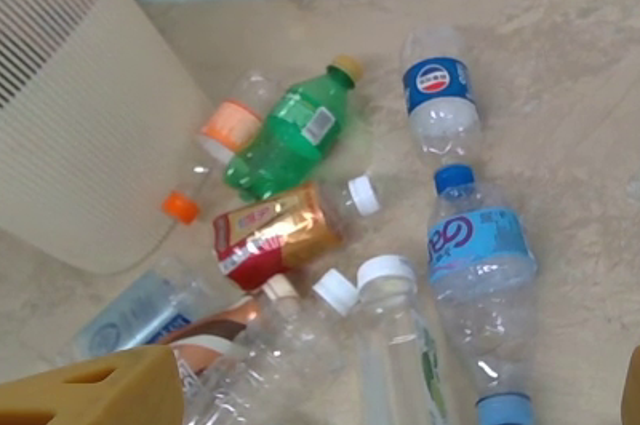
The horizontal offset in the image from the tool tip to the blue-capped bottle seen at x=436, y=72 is 2.5 centimeters to the right.
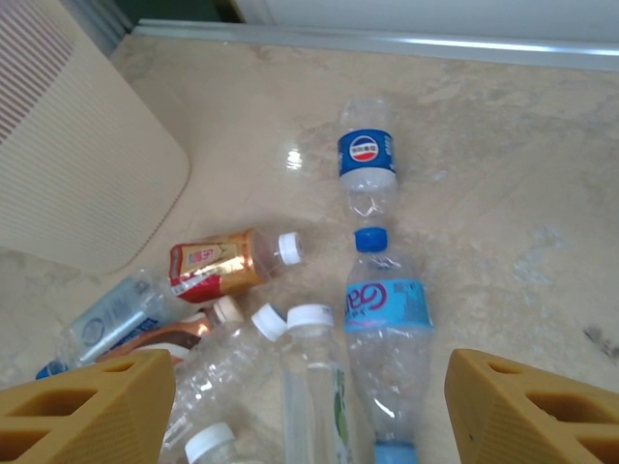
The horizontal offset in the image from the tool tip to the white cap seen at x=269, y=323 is 3.6 centimeters to the left.
